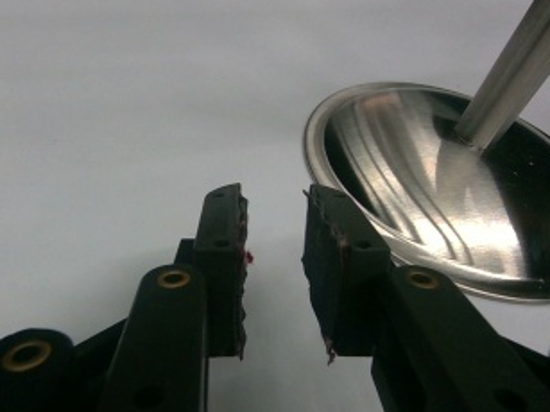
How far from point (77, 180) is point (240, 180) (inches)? roughly 2.7 inches
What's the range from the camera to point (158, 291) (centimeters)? roughly 6.7 centimeters
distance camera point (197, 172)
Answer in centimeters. roughly 16.7 centimeters
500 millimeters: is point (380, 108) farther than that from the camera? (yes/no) no
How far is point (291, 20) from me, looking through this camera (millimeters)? roughly 291 millimeters
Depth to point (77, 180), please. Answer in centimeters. roughly 15.2 centimeters
